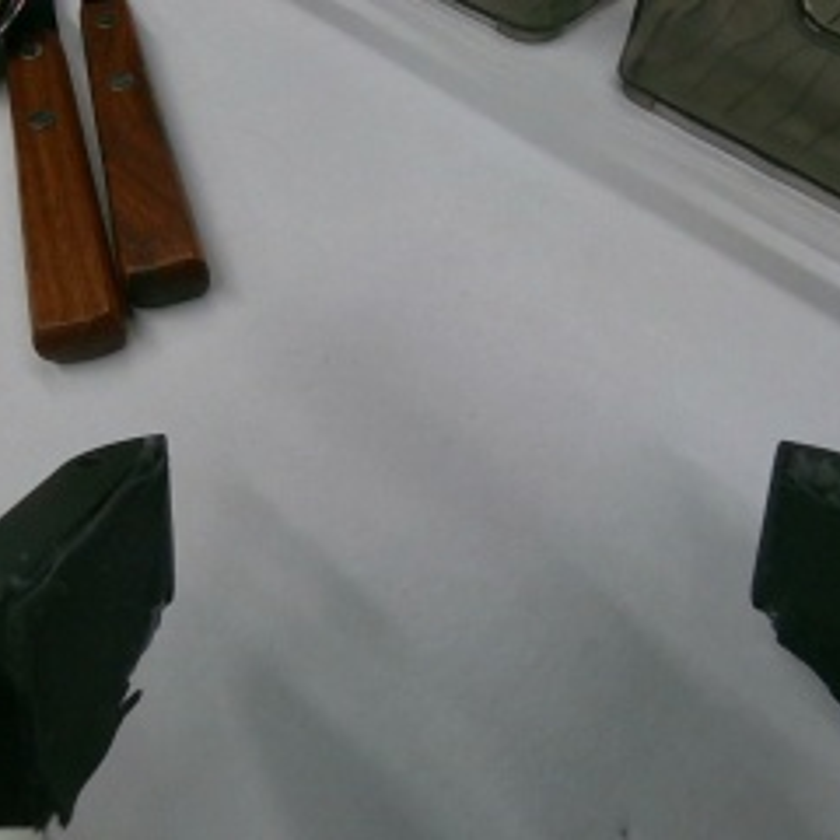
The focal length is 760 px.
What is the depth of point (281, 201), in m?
0.165
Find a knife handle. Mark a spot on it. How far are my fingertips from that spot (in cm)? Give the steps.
Where the fingertips would meet: at (448, 464), depth ≈ 11.2 cm
Knife handle: at (155, 232), depth ≈ 14.5 cm
Forward = object depth - fingertip depth = 14.5 - 11.2 = 3.3 cm
Right of the fingertips ≈ -5.3 cm
Down from the fingertips ≈ -4.2 cm
Distance = sqrt(forward^2 + right^2 + down^2) = sqrt(3.3^2 + (-5.3)^2 + (-4.2)^2) = 7.5 cm
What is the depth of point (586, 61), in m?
0.195
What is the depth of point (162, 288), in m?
0.144
